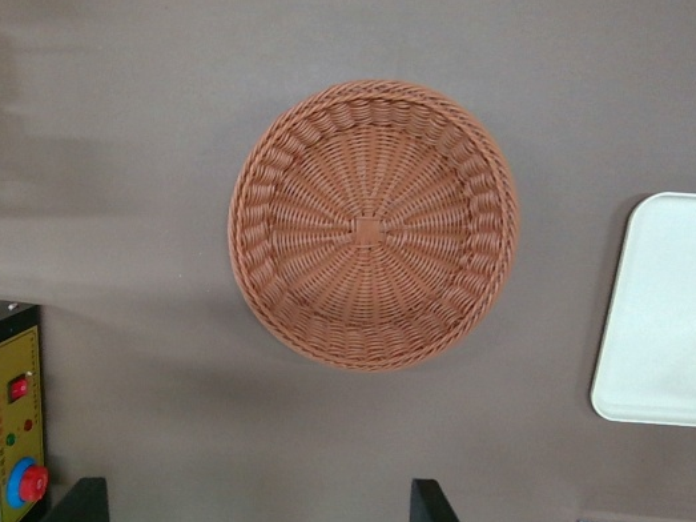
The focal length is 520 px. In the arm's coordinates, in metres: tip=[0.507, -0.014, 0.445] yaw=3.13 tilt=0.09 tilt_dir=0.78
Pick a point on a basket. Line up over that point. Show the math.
Basket: pixel (373, 208)
Going straight down, the gripper lands at: (313, 279)
Error right in the picture ≈ 0.065 m
Error up in the picture ≈ 0.079 m
Picture right, in the arm's axes = (cos(yaw), sin(yaw)) = (cos(3.13), sin(3.13)) = (-1.000, 0.012)
Picture up, in the arm's axes = (-sin(yaw), cos(yaw)) = (-0.012, -1.000)
Move = error right * picture right + error up * picture up = 0.065 * (-1.000, 0.012) + 0.079 * (-0.012, -1.000) = (-0.066, -0.078) m
Target = tip + move = (0.507, -0.014) + (-0.066, -0.078) = (0.441, -0.092) m
Length of the move = sqrt((-0.066)^2 + (-0.078)^2) = 0.102 m
Lined up to begin with (within 0.02 m)? 0.102 >= 0.02, so no
